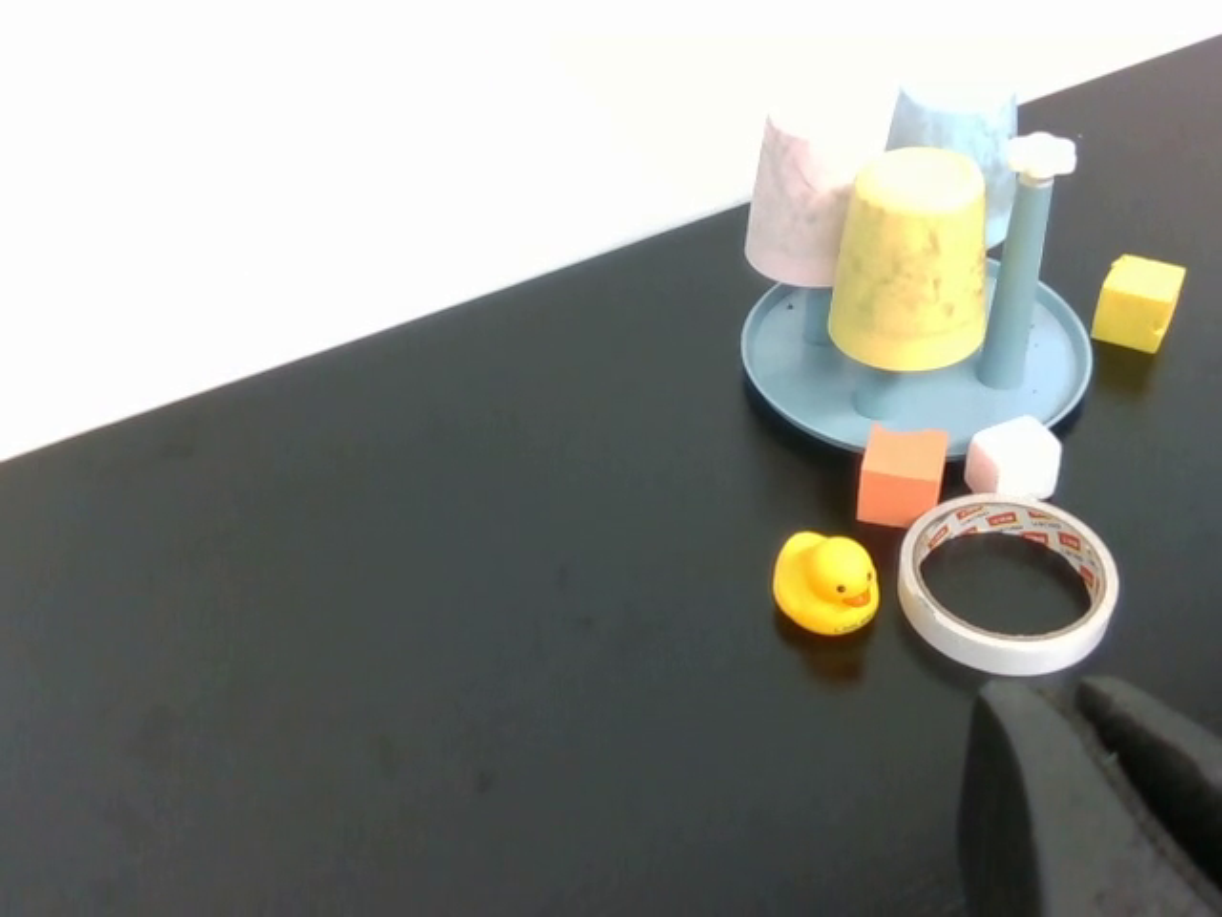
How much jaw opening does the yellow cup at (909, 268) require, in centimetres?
Probably around 7.2cm.
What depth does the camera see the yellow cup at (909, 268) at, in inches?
Roughly 22.9in from the viewpoint.
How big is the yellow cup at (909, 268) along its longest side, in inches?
That's around 4.4in.
